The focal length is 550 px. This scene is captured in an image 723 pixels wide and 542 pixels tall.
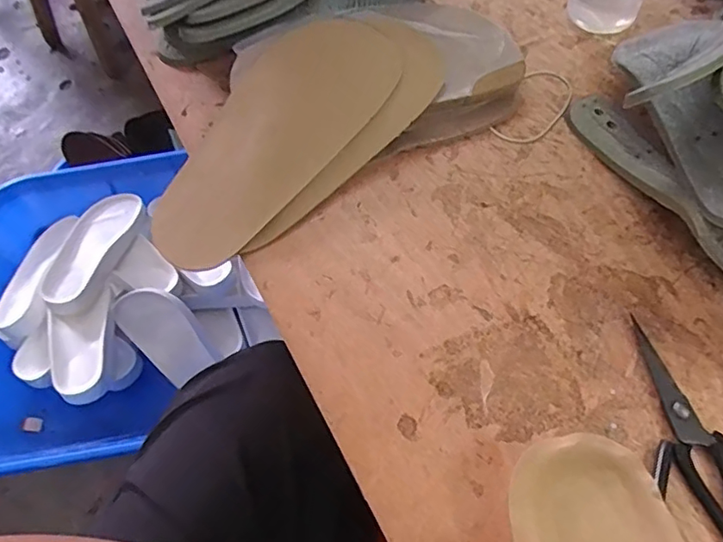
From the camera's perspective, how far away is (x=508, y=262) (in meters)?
0.413

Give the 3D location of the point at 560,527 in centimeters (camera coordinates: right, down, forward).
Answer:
(10.8, 14.0, 30.0)

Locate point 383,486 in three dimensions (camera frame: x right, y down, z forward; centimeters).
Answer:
(1.3, 13.2, 33.7)

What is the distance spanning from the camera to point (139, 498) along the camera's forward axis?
48.8cm

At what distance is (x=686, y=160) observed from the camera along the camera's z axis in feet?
1.309

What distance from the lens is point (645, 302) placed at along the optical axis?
0.394 m

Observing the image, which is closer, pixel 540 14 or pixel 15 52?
pixel 540 14

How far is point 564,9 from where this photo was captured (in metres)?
0.549

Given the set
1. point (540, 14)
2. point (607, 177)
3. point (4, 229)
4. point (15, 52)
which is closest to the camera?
point (607, 177)

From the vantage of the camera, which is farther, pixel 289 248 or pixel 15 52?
pixel 15 52

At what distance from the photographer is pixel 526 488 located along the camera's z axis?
11.96 inches

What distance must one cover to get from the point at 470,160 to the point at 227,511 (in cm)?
36.7

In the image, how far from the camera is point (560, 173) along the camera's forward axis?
450 mm

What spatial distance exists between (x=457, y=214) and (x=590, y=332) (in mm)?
132

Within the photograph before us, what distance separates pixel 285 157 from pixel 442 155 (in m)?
0.132

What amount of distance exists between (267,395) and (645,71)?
1.362 feet

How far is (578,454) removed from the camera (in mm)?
313

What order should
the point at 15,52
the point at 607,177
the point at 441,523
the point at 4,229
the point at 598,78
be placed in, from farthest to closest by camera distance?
the point at 15,52, the point at 4,229, the point at 598,78, the point at 607,177, the point at 441,523

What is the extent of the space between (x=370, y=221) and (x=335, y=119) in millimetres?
89

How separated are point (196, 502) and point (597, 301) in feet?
1.223

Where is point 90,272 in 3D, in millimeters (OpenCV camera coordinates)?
(-427, 3, 865)

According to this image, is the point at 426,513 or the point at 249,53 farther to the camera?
the point at 249,53

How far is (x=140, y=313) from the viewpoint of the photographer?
0.884 metres
